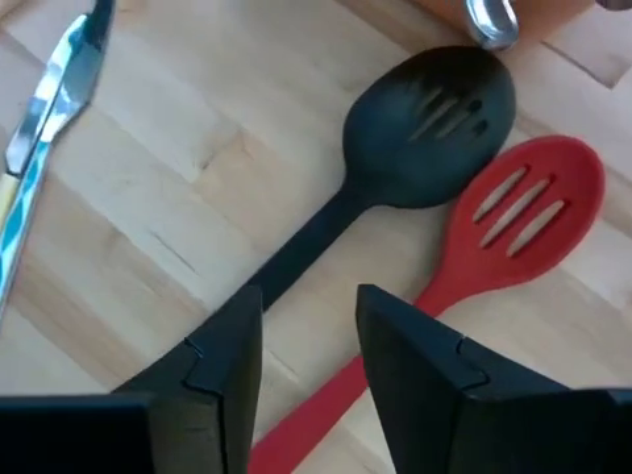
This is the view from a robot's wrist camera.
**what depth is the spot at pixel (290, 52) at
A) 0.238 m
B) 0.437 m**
A

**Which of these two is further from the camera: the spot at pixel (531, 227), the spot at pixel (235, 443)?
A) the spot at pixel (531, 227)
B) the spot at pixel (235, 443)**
A

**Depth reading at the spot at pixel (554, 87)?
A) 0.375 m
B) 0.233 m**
B

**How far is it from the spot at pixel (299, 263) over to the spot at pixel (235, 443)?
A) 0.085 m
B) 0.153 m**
B

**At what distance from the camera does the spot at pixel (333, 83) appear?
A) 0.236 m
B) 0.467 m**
A

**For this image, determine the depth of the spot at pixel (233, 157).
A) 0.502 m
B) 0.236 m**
B

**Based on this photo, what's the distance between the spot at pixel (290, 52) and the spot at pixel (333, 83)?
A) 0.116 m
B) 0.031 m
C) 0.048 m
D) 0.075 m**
B

